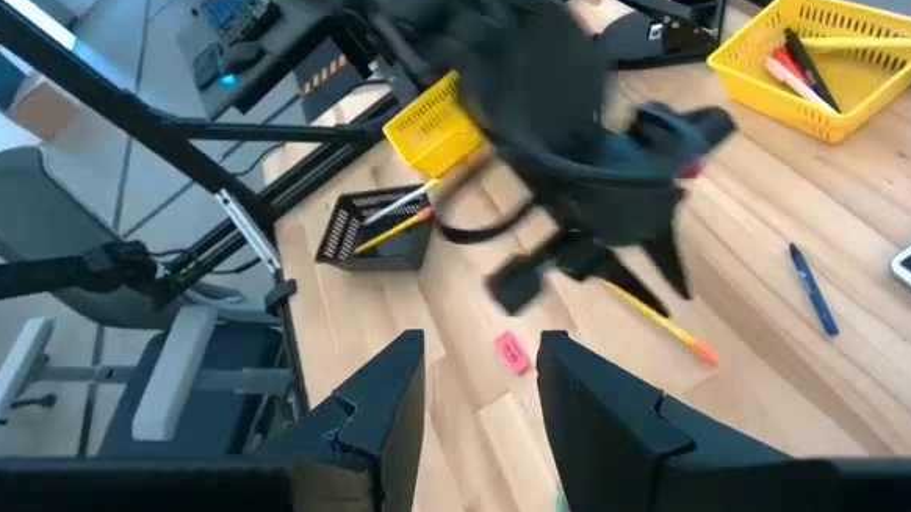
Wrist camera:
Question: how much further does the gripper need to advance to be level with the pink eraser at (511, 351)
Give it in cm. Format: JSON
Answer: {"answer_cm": 37.6}

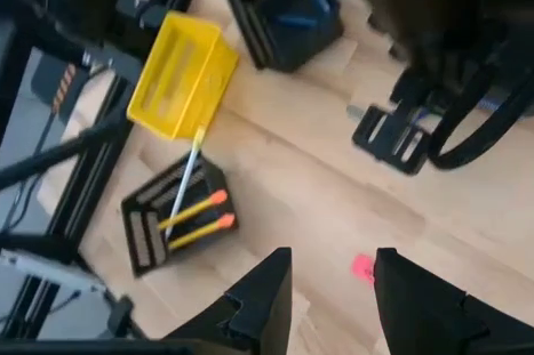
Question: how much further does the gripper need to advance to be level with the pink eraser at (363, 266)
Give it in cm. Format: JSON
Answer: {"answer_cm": 23.2}

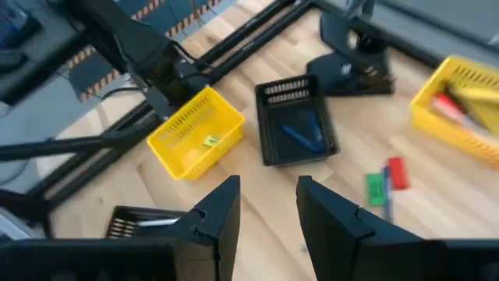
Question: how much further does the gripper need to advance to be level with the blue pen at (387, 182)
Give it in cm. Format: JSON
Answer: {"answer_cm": 23.4}

